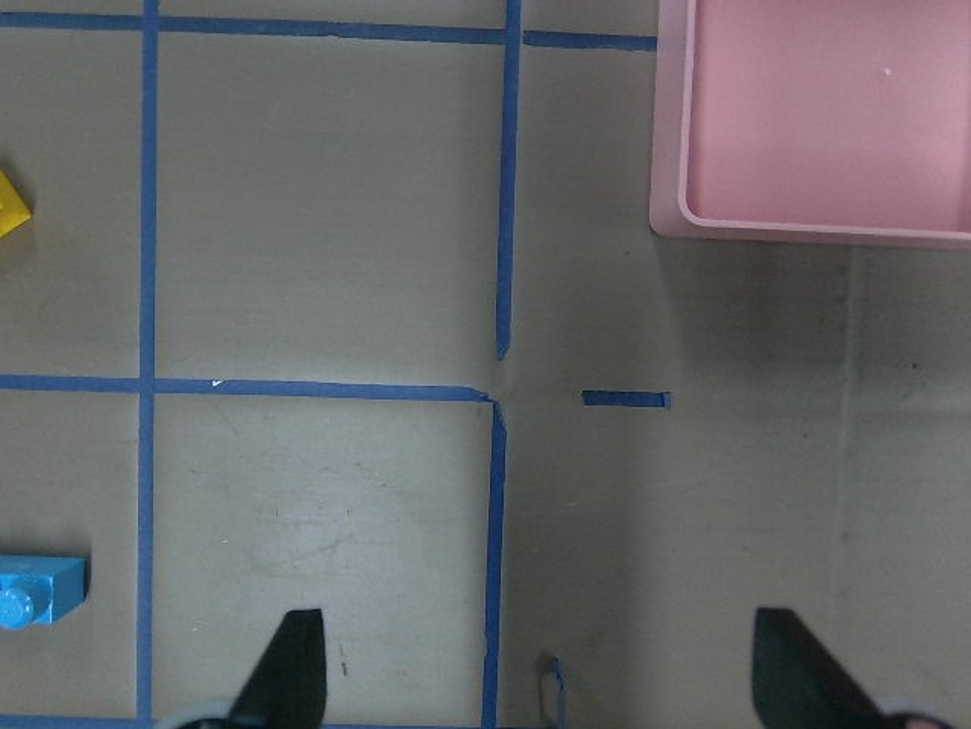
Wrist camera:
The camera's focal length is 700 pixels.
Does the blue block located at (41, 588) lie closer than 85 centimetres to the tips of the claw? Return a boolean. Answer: True
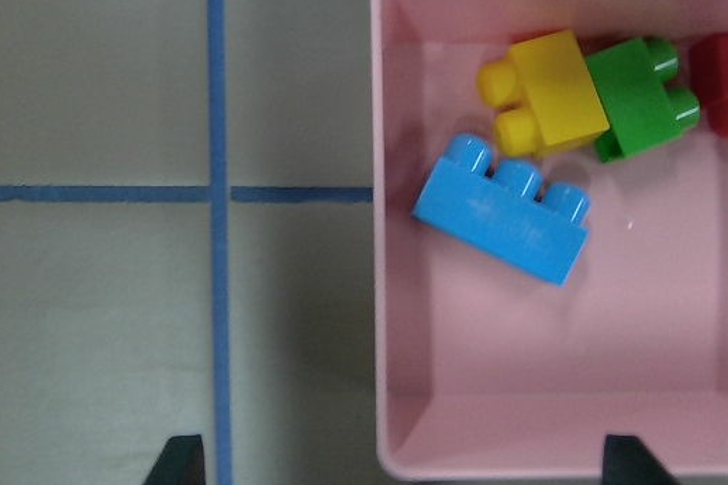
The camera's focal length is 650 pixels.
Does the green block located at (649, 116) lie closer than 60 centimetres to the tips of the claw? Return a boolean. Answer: True
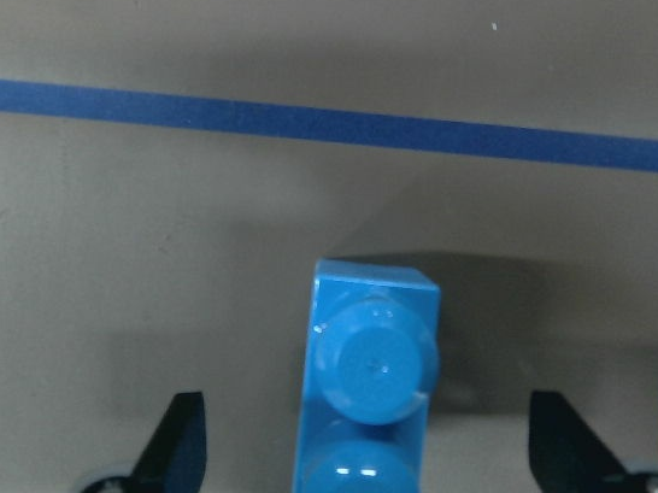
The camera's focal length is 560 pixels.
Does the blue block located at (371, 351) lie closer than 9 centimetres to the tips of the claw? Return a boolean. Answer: True
